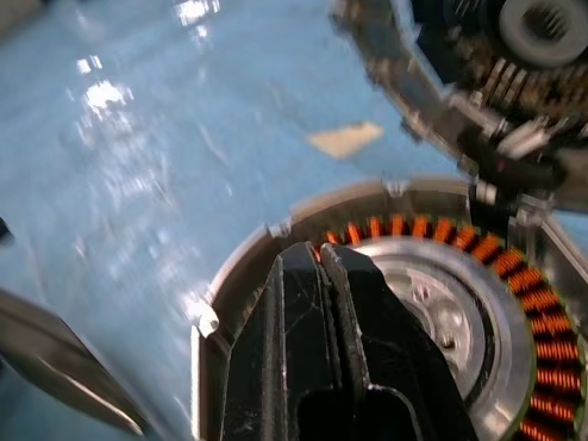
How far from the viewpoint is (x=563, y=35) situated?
83 millimetres

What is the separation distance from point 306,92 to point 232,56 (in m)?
0.096

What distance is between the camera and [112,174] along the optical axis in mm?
266

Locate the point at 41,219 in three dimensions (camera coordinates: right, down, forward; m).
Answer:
(-0.144, 0.000, 0.258)

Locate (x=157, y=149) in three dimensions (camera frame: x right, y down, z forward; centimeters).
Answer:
(-7.9, -4.1, 26.8)

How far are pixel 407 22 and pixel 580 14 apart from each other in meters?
0.034

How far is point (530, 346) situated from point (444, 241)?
0.106 feet

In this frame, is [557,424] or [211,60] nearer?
[557,424]

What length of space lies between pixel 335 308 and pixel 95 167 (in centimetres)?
24.5

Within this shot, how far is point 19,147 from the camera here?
0.348 m

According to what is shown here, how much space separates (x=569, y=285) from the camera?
107mm

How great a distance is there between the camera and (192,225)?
20.7 centimetres

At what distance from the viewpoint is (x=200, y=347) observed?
119 millimetres

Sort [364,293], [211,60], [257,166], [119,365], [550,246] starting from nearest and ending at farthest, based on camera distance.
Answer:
[364,293], [550,246], [119,365], [257,166], [211,60]

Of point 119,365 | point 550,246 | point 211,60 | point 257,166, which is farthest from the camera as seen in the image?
point 211,60

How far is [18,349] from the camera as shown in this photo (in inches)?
4.96

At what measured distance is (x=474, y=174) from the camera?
0.120m

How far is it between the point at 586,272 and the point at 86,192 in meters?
0.242

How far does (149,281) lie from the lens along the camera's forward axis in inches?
7.52

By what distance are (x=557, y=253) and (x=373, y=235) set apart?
4.4cm

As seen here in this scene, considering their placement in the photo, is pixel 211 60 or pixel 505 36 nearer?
pixel 505 36

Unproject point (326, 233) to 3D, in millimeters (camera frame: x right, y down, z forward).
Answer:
(9, 4, 139)

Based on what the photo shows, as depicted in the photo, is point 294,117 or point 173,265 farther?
point 294,117
